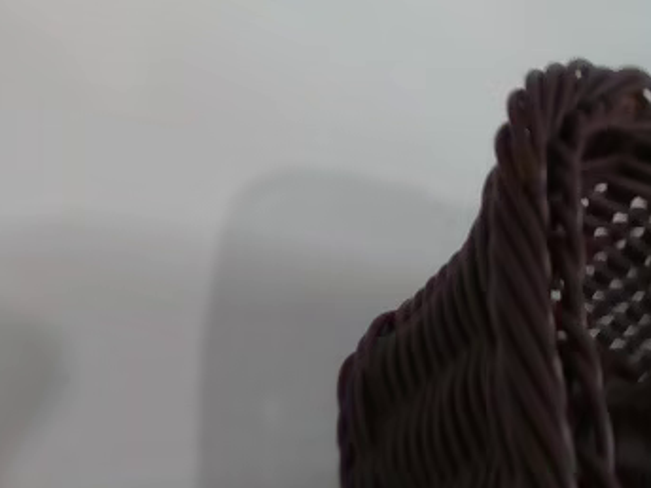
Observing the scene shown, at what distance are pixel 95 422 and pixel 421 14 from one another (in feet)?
0.680

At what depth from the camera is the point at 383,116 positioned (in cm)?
41.2

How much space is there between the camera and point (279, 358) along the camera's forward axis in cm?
35.4

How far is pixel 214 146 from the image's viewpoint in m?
0.382

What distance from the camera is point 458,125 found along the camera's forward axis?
0.421m

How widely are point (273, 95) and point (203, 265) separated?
0.074 meters

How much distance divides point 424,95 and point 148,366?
15.2 centimetres

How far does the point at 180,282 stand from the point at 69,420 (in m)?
0.056

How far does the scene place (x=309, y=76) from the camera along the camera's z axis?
0.409 m

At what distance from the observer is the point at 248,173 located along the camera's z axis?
38.1 centimetres

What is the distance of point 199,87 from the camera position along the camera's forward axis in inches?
15.39

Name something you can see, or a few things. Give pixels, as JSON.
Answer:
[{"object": "brown basket", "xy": [589, 390]}]

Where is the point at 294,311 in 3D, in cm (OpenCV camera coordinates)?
(-1.0, 2.1, 36.3)

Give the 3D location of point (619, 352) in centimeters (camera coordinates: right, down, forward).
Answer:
(9.4, 3.5, 37.5)

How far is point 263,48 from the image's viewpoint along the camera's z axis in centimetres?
40.8
